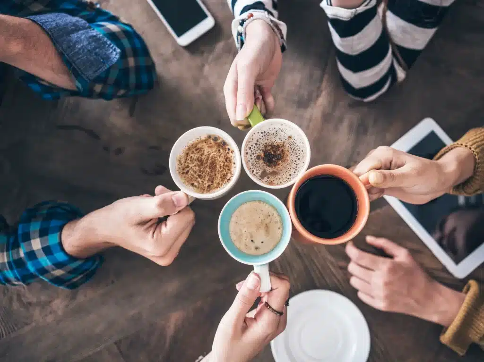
Query: The light blue mug at (239,254) is how far from the camera? Tell me briefly.
Result: It's roughly 54.4 centimeters from the lens.
Query: Figure out the length of the light blue mug at (239,254). Tell me briefly.
Result: That's around 12.7 centimeters.
Query: I need the width of the orange ceramic mug at (359,199). Tell me briefly.
Result: Probably around 9.7 centimeters.
Query: What's the actual width across the light blue mug at (239,254)? Tell me briefly.
Result: Close to 8.9 centimeters.
